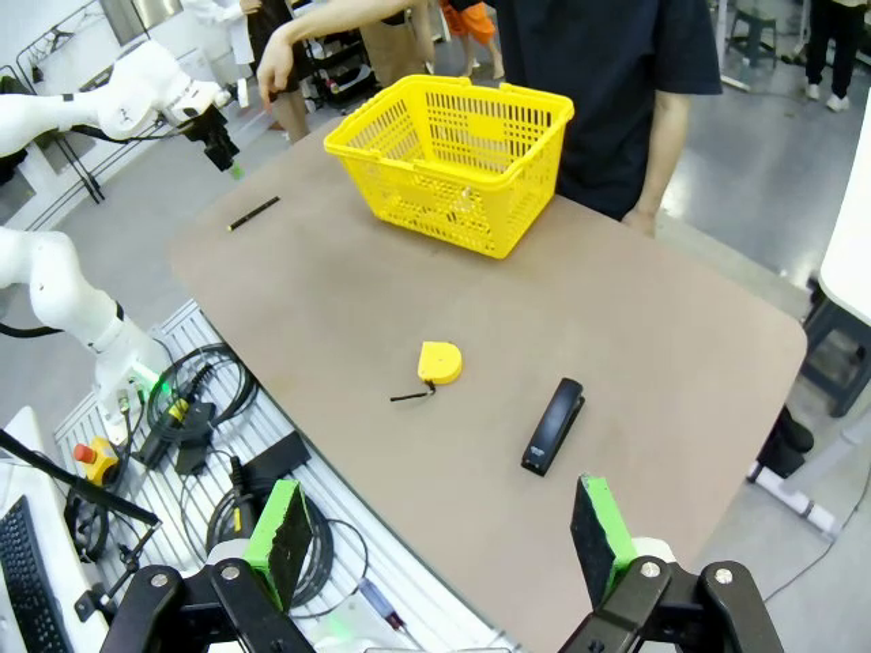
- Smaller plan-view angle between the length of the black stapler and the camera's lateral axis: 55°
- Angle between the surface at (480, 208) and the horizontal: 83°
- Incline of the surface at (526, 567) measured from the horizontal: 0°
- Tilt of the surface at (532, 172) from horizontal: 79°
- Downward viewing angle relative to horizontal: 52°
